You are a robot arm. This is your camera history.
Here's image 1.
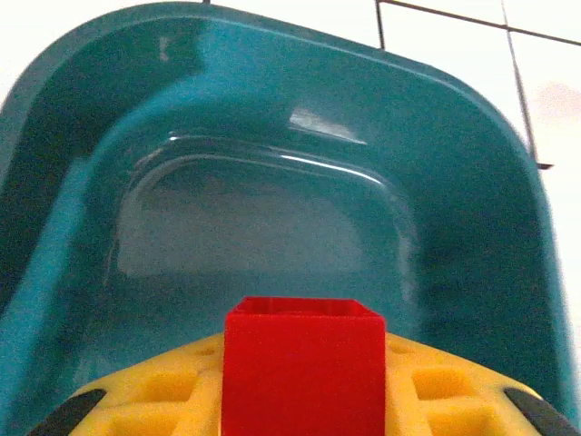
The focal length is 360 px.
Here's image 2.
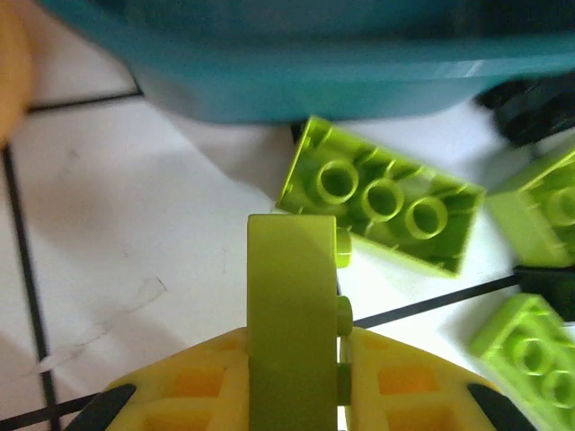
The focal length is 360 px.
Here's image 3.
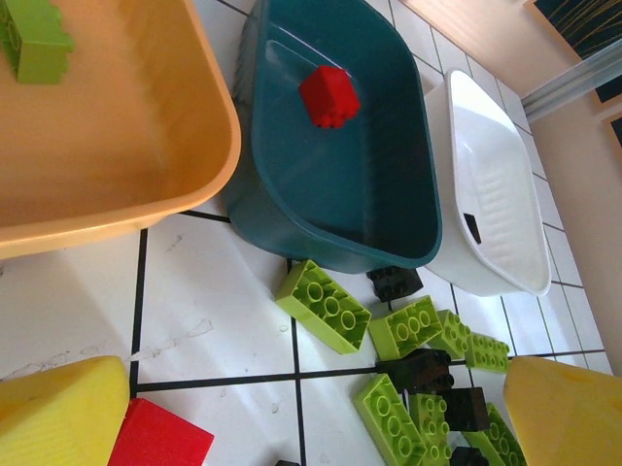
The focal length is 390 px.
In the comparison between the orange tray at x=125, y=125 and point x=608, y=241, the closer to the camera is the orange tray at x=125, y=125.
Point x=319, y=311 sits 25 cm from the camera.
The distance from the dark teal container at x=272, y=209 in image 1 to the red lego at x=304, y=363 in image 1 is 10 cm.
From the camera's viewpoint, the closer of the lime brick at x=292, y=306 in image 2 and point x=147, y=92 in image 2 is the lime brick at x=292, y=306 in image 2.
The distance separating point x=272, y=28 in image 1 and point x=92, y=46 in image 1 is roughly 5 cm.
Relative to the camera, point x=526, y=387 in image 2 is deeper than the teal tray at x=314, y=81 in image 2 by 5 cm.
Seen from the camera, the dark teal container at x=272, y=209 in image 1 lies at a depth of 16 cm.
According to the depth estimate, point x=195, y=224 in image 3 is 24 cm from the camera.
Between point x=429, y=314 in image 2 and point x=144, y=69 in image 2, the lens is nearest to point x=144, y=69 in image 2.
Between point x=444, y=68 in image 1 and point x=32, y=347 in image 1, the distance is 24 cm.
